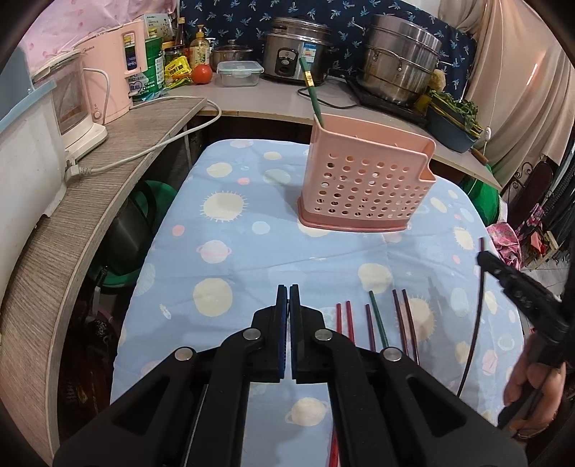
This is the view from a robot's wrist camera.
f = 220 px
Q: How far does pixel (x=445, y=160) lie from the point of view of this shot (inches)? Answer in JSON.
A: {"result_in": 20.4}
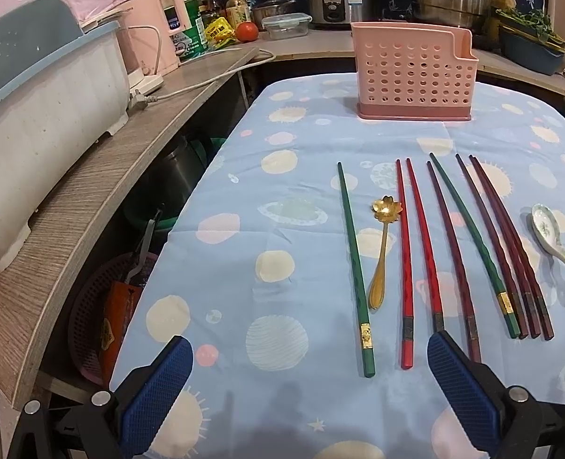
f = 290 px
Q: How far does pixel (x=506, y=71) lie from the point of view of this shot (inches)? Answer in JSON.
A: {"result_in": 18.7}
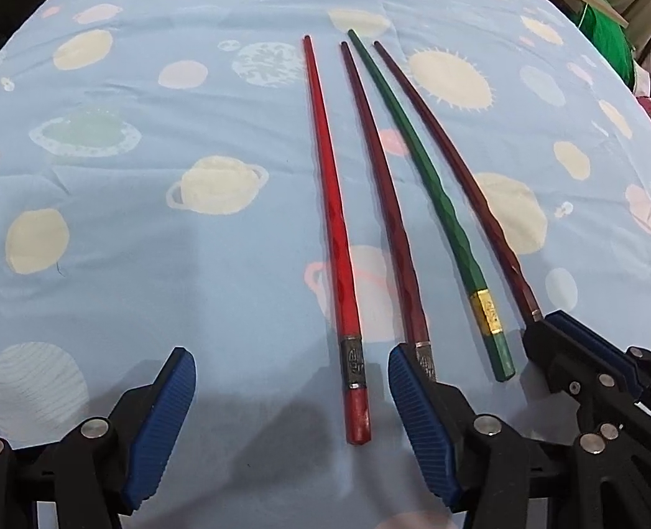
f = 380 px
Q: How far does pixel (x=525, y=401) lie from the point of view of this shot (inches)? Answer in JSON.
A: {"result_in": 5.6}
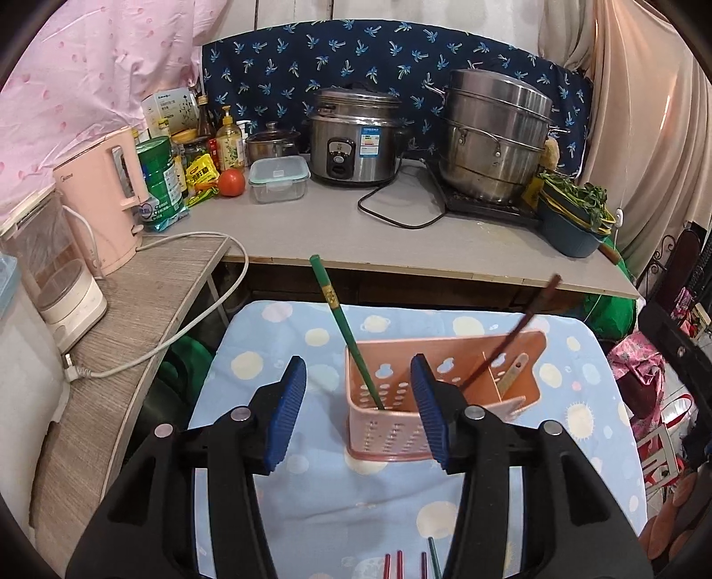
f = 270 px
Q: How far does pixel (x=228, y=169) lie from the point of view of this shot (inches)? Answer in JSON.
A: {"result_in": 24.1}
